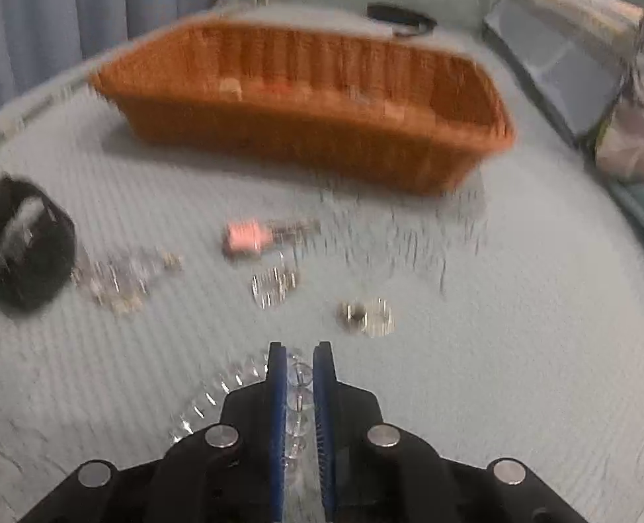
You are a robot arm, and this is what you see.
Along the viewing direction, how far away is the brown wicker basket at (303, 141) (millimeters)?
Roughly 243 mm from the viewpoint.
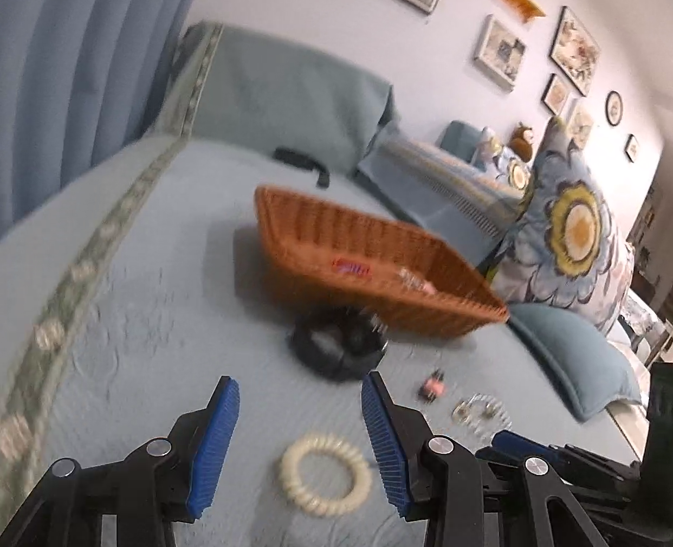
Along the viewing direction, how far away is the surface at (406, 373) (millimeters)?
Roughly 284 mm from the viewpoint.
